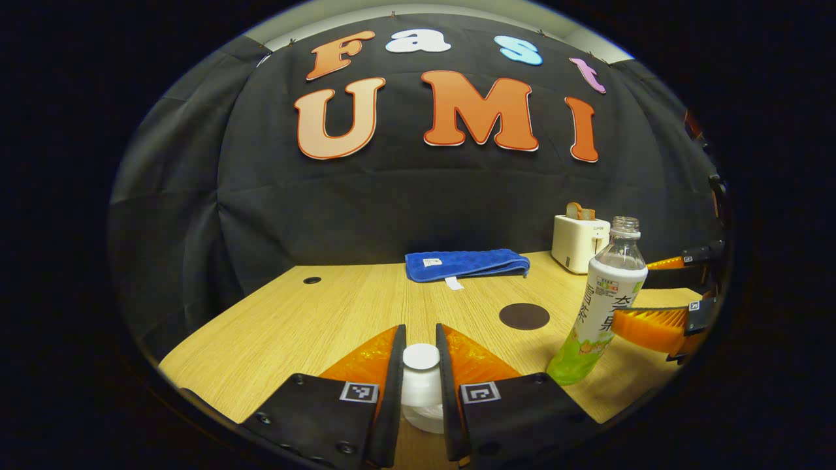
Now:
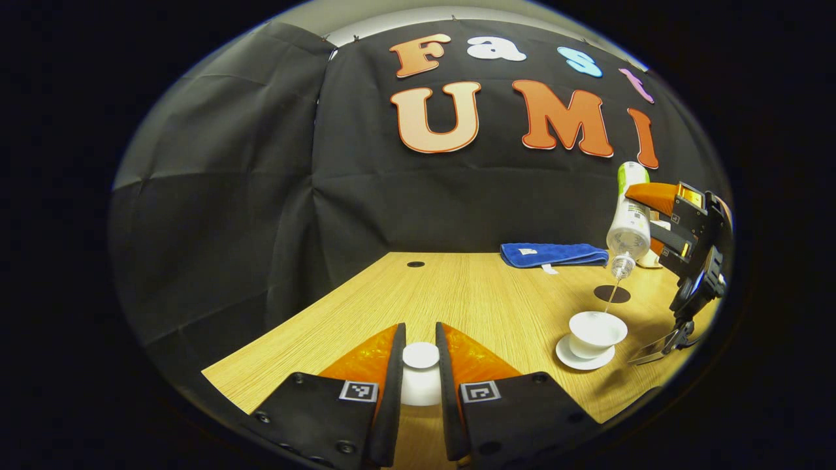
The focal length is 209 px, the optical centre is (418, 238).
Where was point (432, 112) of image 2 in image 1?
[331, 114]
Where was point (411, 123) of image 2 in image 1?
[309, 128]
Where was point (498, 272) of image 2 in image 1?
[393, 289]
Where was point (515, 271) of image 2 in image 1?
[414, 286]
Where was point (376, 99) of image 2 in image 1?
[285, 105]
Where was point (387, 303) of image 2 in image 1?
[267, 324]
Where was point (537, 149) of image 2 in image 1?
[441, 147]
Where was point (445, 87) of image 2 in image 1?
[348, 86]
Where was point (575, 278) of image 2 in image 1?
[482, 293]
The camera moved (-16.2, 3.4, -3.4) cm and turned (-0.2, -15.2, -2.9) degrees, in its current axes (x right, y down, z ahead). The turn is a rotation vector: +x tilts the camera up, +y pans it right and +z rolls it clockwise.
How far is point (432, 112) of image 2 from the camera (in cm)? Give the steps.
Match in image 1: (331, 114)
Lens distortion: too large to triangulate
Depth by eye ≈ 61.3 cm
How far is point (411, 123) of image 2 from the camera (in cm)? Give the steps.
Match in image 1: (309, 128)
Lens distortion: too large to triangulate
Depth by eye ≈ 64.0 cm
